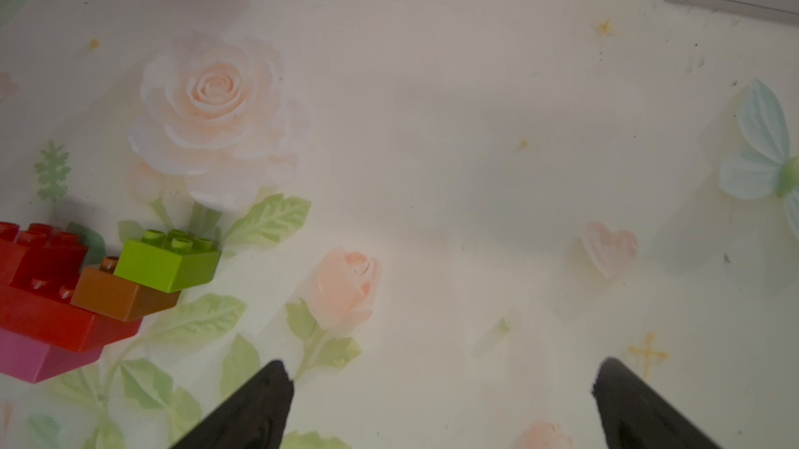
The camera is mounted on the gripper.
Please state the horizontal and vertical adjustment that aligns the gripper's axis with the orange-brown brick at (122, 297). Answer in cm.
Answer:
left 17.1 cm / down 3.4 cm
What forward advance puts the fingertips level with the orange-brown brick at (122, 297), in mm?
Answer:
62 mm
